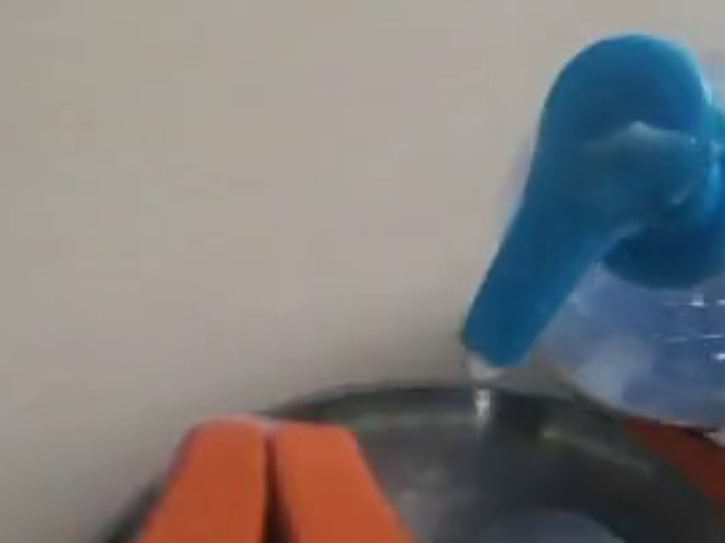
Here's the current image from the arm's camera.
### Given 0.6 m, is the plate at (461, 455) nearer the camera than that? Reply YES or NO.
YES

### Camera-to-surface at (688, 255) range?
Close to 0.272 m.

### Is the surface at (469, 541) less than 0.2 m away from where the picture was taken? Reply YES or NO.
NO

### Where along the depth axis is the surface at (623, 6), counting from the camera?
About 0.556 m from the camera.

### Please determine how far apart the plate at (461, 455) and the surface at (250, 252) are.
Roughly 0.108 m in a straight line.

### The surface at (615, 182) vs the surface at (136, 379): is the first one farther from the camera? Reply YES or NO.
NO

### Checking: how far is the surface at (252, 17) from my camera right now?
It's about 0.543 m away.

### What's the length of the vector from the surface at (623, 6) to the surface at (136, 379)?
0.258 m

